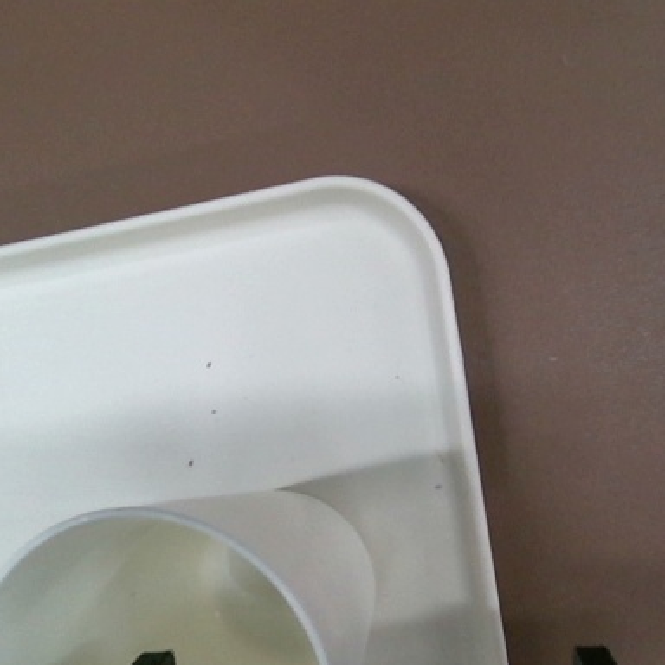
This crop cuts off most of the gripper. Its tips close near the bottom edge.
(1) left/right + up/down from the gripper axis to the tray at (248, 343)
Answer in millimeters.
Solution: 42 millimeters to the left / 77 millimeters up
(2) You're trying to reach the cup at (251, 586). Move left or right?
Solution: Left
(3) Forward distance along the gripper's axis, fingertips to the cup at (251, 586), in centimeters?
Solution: Approximately 5 centimeters
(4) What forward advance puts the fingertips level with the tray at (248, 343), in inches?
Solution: Approximately 2 inches
